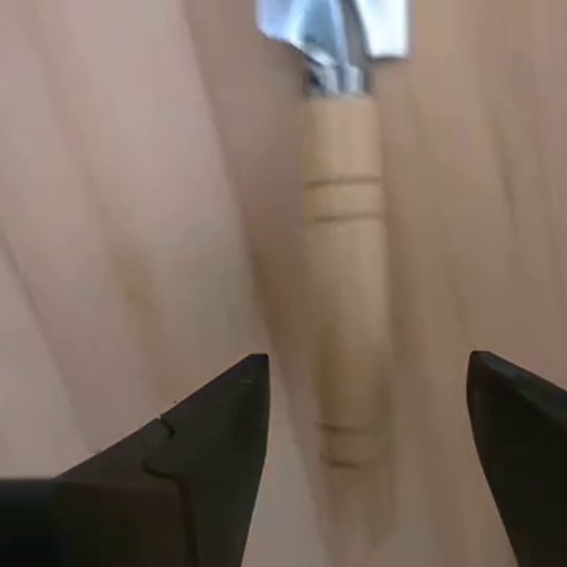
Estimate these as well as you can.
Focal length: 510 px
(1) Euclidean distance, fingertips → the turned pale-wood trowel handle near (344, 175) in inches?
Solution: around 1.6 in
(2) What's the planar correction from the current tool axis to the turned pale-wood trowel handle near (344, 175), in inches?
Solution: 0.2 in to the left; 1.6 in up
